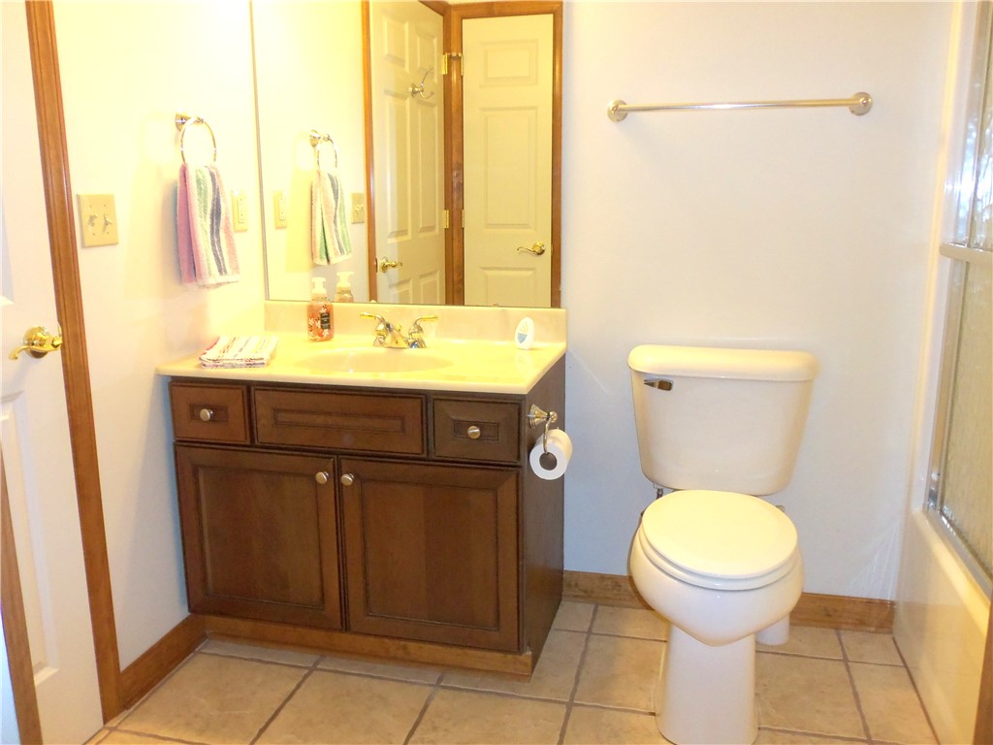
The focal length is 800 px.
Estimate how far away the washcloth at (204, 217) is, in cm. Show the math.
Edge pixels: (200, 165), (211, 286)
Actual size ≈ 31.6 cm
Size in the image = sqrt((211 - 200)^2 + (286 - 165)^2) = 121 px
Depth = focal length * actual size / size in the image = 800 * 31.6 / 121 = 208.9 cm
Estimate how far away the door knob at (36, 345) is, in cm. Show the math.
Edge pixels: (12, 350), (61, 347)
Actual size ≈ 9.7 cm
Size in the image = sqrt((61 - 12)^2 + (350 - 347)^2) = 49 px
Depth = focal length * actual size / size in the image = 800 * 9.7 / 49 = 158.4 cm
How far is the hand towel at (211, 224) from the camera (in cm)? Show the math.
Edge pixels: (196, 165), (211, 285)
Actual size ≈ 31.7 cm
Size in the image = sqrt((211 - 196)^2 + (285 - 165)^2) = 121 px
Depth = focal length * actual size / size in the image = 800 * 31.7 / 121 = 209.6 cm
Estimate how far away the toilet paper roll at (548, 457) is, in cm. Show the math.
Edge pixels: (552, 428), (552, 481)
Actual size ≈ 12.4 cm
Size in the image = 481 - 428 = 53 px
Depth = focal length * actual size / size in the image = 800 * 12.4 / 53 = 187.2 cm
